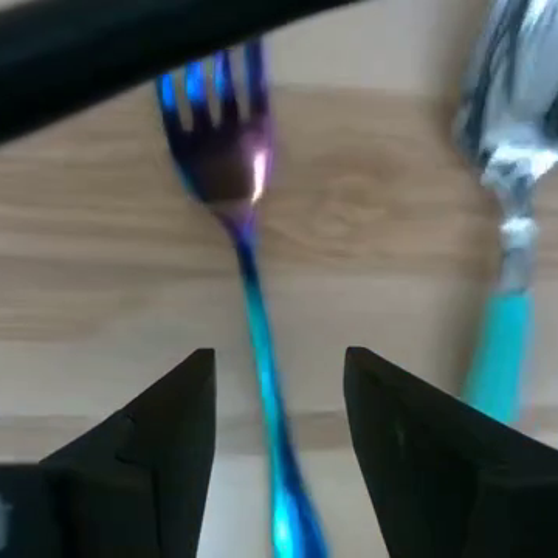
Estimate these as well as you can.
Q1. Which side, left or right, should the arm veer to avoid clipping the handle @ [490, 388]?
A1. left

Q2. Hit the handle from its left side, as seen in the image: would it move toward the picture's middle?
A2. no

